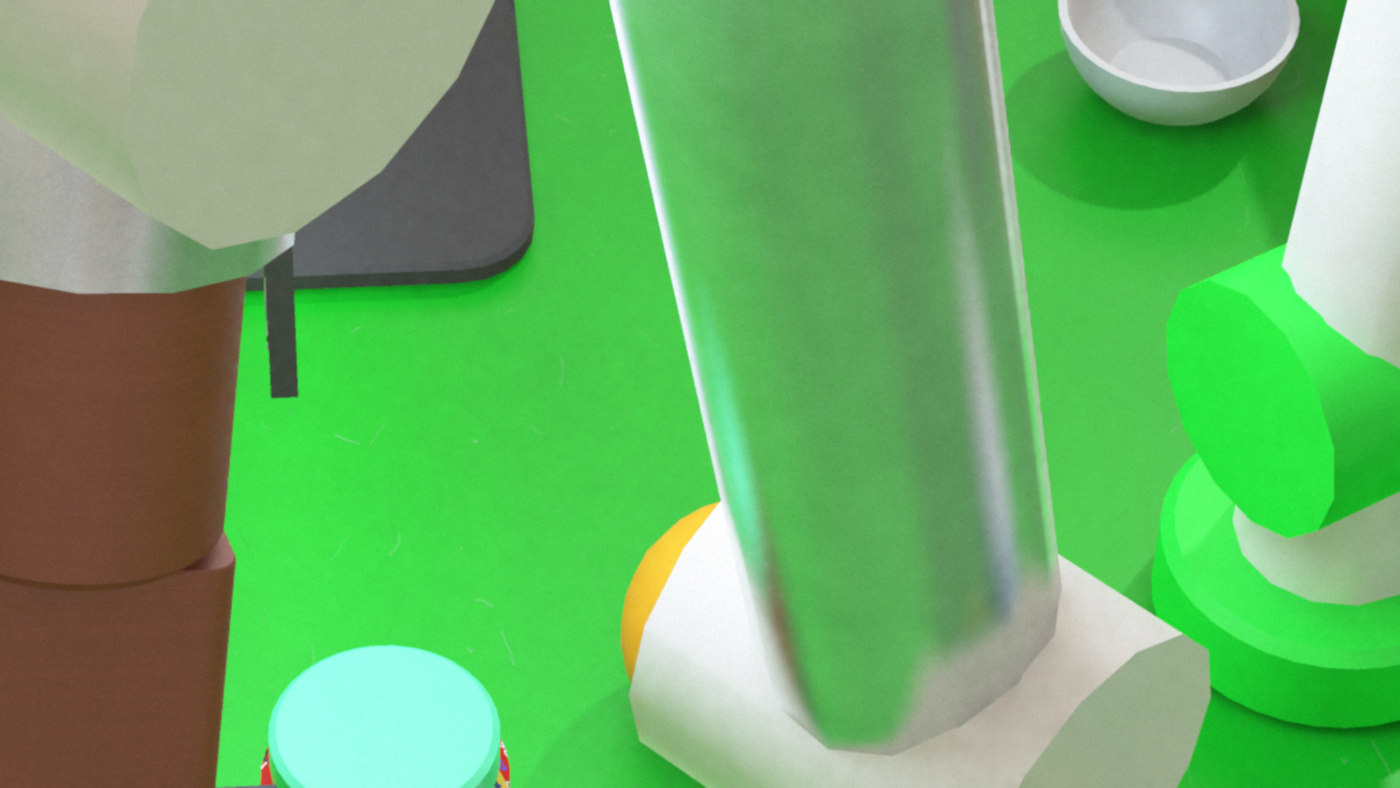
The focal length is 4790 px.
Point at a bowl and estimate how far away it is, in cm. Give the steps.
Position in the image: (1179, 53)
Endpoints: (1073, 63), (1286, 63)
Size in the image = 1286 − 1073 = 213 px
Real size ≈ 7.2 cm
Depth = focal length × real size ÷ size in the image = 4790 × 7.2 ÷ 213 = 161.9 cm
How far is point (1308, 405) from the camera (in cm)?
136.9
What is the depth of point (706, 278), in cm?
104.7
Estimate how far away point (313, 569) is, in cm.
149.3
